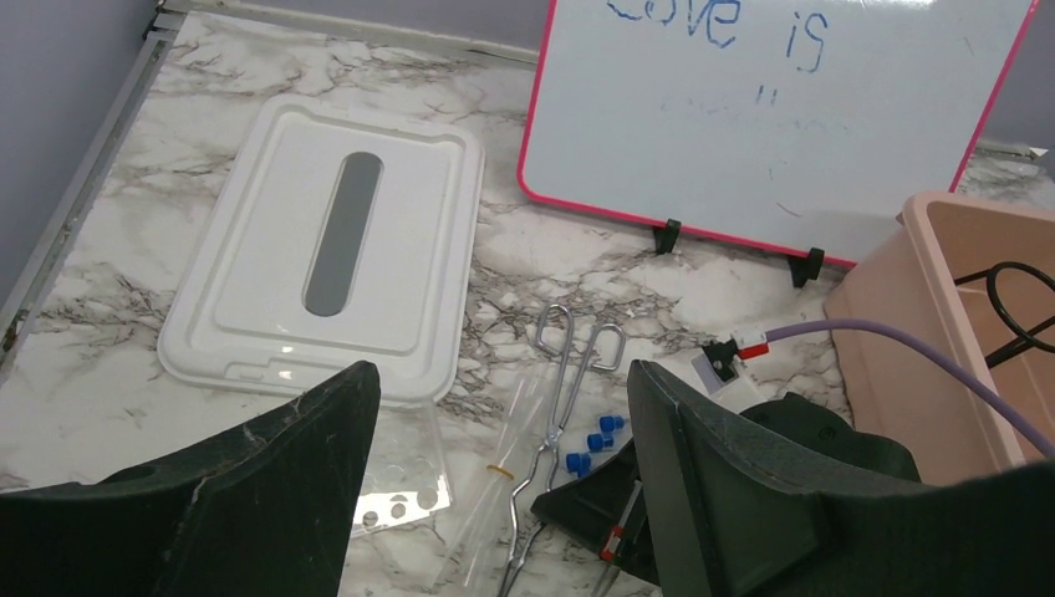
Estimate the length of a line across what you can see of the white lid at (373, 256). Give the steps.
Real span ≈ 21.2 cm
Edges: (206, 234), (468, 269)
Span in pixels = √((468 − 206)² + (269 − 234)²) = 264 px
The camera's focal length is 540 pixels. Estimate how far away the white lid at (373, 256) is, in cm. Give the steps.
Depth = focal length × real span / span in pixels = 540 × 21.2 / 264 = 43.4 cm
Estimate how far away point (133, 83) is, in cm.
51.7
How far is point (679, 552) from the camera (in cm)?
10.3
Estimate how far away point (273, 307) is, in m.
0.410
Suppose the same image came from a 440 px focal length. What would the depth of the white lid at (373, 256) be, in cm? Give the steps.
Depth = focal length × real span / span in pixels = 440 × 21.2 / 264 = 35.3 cm
